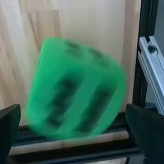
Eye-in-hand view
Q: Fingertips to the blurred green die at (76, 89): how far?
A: 0.02 metres
